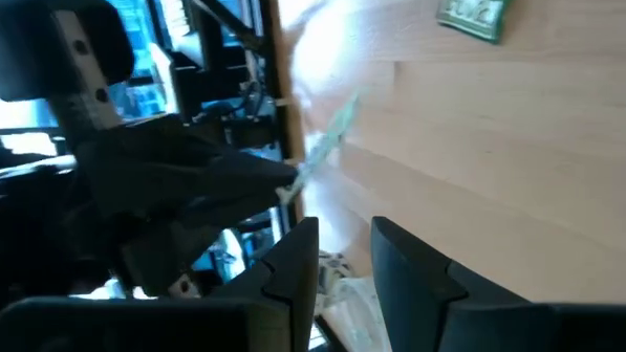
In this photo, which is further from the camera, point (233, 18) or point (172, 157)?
point (233, 18)

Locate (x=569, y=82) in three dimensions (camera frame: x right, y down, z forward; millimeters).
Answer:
(137, -50, 178)

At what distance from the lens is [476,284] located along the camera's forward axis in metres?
0.063

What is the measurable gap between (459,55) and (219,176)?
7.60 inches

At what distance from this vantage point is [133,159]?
138 mm

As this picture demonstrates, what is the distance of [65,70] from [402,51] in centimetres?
24.2

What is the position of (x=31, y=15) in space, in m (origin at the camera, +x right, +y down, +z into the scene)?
(-0.106, -0.061, 0.127)

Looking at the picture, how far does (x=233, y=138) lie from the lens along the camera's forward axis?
57.5 cm

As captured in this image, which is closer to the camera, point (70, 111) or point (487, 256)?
point (70, 111)

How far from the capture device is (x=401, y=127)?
31.5 centimetres

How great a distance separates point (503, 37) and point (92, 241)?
24.9 cm

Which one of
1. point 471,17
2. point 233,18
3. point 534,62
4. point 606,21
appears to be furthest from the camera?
point 233,18

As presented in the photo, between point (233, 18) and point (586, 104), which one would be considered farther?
point (233, 18)

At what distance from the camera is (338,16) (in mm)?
365

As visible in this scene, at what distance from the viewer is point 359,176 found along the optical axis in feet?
1.336

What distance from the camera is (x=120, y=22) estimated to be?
16.4 cm

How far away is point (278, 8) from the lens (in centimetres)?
50.4

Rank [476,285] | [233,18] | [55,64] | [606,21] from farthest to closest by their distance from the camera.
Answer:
1. [233,18]
2. [606,21]
3. [55,64]
4. [476,285]

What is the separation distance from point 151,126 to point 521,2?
0.210m

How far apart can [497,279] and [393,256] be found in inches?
8.41

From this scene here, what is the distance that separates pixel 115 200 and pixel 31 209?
3.5 centimetres

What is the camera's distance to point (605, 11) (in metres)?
0.158

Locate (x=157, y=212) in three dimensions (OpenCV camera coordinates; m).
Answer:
(-0.068, 0.016, 0.148)
